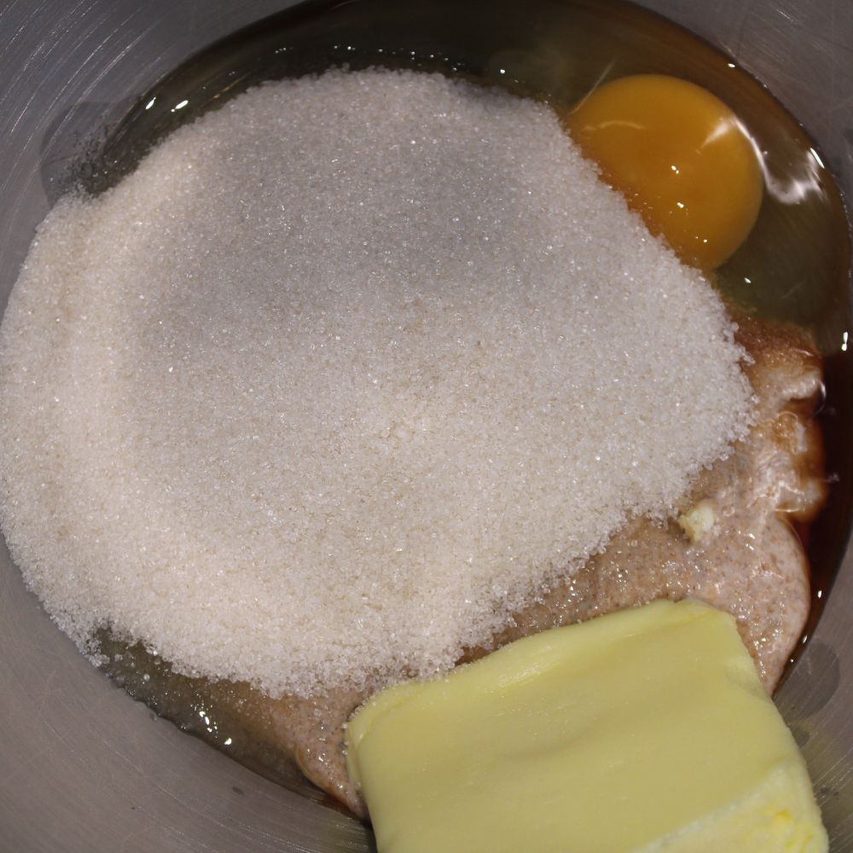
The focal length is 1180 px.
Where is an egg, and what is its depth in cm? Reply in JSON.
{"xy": [674, 161], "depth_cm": 22.2}
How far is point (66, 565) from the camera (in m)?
0.21
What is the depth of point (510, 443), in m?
0.21
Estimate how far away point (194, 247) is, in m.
0.22
